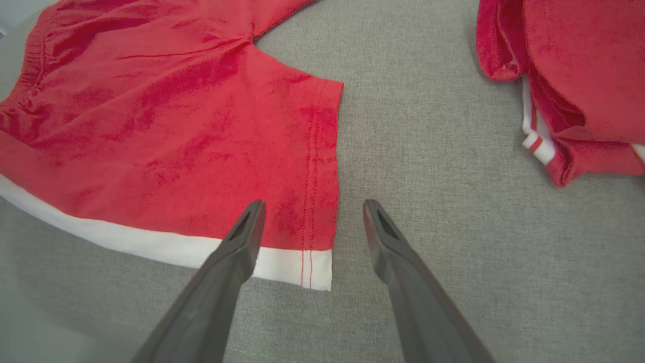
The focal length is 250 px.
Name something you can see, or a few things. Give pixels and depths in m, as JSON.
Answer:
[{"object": "shorts", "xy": [176, 141], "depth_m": 0.175}, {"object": "red jersey", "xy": [579, 60], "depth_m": 0.127}]

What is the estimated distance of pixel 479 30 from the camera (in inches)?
6.46

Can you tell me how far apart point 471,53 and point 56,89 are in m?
0.342

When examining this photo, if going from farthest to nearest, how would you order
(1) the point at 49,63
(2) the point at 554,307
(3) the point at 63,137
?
(1) the point at 49,63 > (3) the point at 63,137 > (2) the point at 554,307

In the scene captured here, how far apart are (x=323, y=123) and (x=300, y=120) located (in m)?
0.015

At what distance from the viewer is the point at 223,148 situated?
0.554 ft

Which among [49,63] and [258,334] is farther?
[49,63]

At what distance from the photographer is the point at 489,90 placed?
0.161m

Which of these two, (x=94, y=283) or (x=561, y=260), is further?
(x=94, y=283)

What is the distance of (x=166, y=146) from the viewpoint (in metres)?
0.174

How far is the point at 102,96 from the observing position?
19.4 centimetres

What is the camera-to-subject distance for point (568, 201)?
0.432 ft

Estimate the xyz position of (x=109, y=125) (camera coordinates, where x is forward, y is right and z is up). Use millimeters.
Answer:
(184, -161, 43)

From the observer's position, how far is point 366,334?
0.138 m

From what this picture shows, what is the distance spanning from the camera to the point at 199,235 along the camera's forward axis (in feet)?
0.485

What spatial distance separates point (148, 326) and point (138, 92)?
0.166 meters

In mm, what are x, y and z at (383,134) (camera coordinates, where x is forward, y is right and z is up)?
(159, 40, 30)

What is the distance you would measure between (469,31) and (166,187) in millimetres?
248
